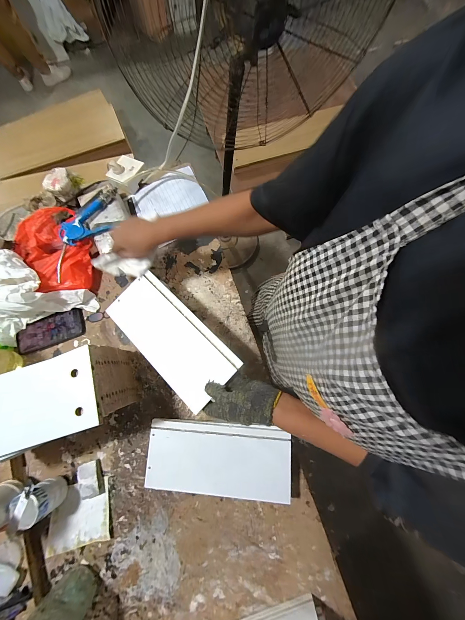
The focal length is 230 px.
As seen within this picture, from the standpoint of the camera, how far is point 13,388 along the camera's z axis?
40.1 centimetres

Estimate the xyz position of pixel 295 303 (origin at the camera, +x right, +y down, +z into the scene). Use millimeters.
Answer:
(79, -8, 291)

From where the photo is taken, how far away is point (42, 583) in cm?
45.7

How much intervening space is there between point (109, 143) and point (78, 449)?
145.8 cm

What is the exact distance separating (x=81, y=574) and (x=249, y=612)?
13.22 inches

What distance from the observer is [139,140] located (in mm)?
1639

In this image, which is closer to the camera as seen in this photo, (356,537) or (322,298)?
(322,298)

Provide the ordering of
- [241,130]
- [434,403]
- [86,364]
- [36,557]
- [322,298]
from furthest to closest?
[241,130] > [36,557] > [86,364] > [322,298] > [434,403]

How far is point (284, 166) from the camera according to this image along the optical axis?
1.499 meters

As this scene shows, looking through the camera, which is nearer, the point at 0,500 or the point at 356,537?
the point at 0,500

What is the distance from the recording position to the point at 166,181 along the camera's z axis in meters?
0.691

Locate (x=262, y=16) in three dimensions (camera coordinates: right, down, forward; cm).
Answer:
(6.5, -64.4, 51.3)

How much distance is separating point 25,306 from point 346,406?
2.213ft

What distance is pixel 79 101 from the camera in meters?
1.345

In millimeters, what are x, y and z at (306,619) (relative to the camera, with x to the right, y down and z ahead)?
(130, 543, 410)

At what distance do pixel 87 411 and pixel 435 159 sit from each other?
1.675 ft

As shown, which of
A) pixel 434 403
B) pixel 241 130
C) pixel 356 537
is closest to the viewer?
pixel 434 403

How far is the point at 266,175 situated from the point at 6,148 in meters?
1.397

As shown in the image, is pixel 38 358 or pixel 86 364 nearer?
pixel 86 364

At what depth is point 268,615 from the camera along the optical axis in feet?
1.440

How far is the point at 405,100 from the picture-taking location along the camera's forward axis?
0.532 ft

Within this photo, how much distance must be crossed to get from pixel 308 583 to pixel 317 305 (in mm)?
579

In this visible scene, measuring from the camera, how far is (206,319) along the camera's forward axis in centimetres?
60.0
